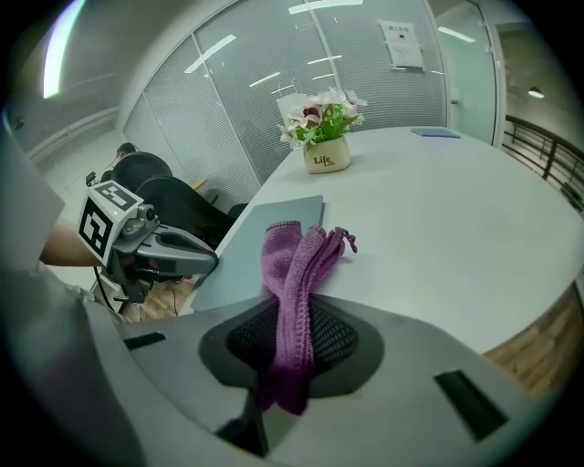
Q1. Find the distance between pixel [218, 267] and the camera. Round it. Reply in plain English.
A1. Looks like 0.2 m.

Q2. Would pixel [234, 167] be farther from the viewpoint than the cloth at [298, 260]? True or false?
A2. True.

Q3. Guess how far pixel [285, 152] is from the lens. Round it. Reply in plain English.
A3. Pixel [285, 152] sits about 1.4 m away.

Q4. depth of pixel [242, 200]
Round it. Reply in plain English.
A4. It's roughly 1.9 m from the lens.

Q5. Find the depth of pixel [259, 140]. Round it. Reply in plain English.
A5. 1.3 m or so.

